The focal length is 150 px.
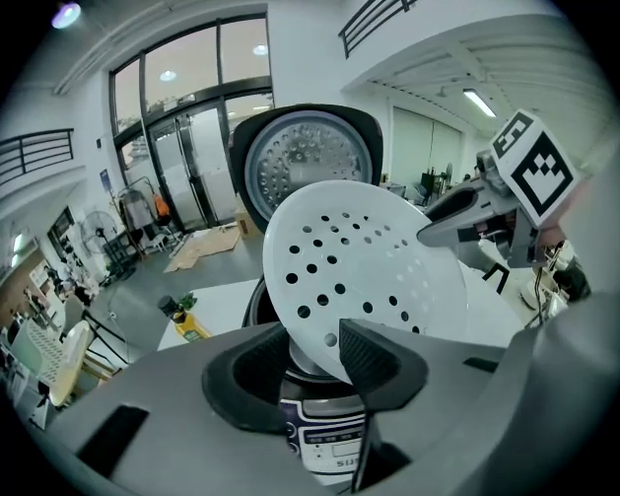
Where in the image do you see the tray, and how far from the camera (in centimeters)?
(364, 268), 14.6 centimeters

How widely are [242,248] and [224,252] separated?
1.020 feet

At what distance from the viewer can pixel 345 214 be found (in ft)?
0.650

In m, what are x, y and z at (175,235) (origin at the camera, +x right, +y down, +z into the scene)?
(-2.835, -0.272, 2.544)

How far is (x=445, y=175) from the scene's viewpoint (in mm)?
2928

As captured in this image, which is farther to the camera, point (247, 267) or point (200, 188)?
point (200, 188)

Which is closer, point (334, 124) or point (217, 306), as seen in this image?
point (334, 124)

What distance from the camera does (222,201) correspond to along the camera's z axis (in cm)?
275.7

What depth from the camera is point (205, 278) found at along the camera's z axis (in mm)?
1704

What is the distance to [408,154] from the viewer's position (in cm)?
287.9

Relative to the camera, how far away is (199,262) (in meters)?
1.983

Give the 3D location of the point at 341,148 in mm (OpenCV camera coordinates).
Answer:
(53, -172, 225)

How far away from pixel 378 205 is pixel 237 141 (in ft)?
0.781

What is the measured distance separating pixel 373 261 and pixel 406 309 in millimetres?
65

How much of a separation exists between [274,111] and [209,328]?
0.525 metres

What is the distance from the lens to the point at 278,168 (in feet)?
0.789

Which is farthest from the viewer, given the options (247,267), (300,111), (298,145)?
(247,267)

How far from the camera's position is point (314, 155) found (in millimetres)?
232
